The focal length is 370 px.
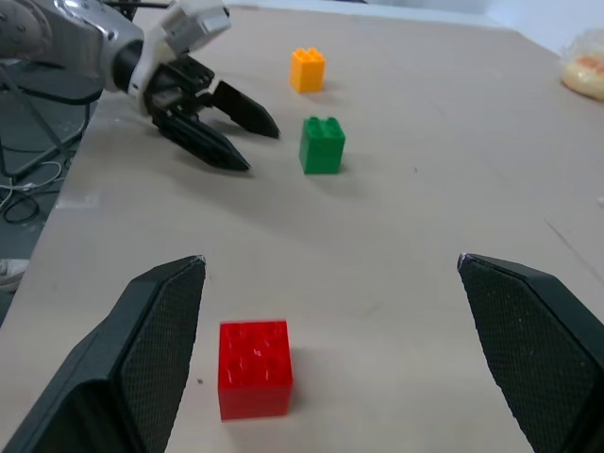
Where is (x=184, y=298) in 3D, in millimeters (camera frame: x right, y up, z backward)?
(-25, -16, -84)

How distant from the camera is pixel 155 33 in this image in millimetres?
292

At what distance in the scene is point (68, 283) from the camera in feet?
0.717

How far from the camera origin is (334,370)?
19.4cm

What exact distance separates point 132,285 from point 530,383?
0.080 m

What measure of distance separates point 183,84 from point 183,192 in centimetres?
9.2

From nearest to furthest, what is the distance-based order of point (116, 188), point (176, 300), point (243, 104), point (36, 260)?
point (176, 300) → point (36, 260) → point (116, 188) → point (243, 104)

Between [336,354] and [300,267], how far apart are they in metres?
0.063

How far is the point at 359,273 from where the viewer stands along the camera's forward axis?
0.808 feet

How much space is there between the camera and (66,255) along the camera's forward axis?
234 mm

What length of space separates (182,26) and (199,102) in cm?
6.7

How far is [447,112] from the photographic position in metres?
0.459

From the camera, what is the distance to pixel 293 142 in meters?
0.362

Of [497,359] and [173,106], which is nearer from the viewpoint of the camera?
[497,359]

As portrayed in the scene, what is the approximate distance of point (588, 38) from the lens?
0.605 meters

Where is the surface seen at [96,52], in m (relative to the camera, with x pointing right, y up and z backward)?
(-0.166, 0.143, -0.307)

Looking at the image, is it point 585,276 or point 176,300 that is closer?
point 176,300
